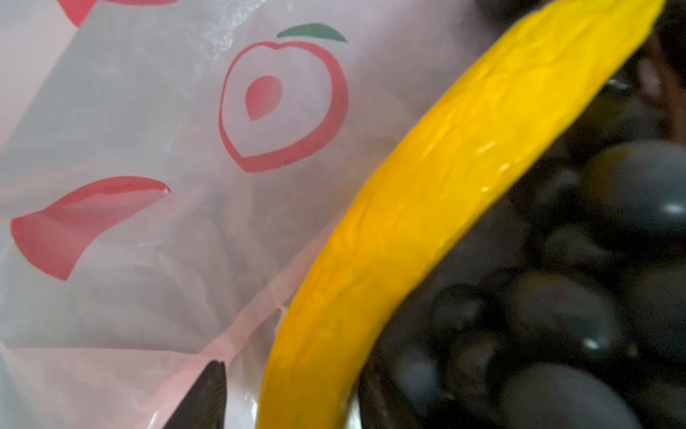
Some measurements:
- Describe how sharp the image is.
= Slightly soft and blurry.
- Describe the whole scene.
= A long, curved object crosses the view diagonally, with its lower end near dark gripper tips at the bottom edge. To its left is a pale, shiny plastic-like sheet printed with fruit shapes, and to its right is a cluster of dark, rounded, grape-like objects.
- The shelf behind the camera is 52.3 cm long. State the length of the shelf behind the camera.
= The shelf behind the camera is 52.3 cm long.
- Measure how much further back pixel (x=223, y=274) is relative to the banana at pixel (x=445, y=188). Use centimeters. Roughly is fine.
= 5
- What's the camera's distance to pixel (x=203, y=46)? Use centimeters. Roughly is fine.
= 12
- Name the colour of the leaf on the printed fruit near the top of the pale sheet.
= The leaf is green.
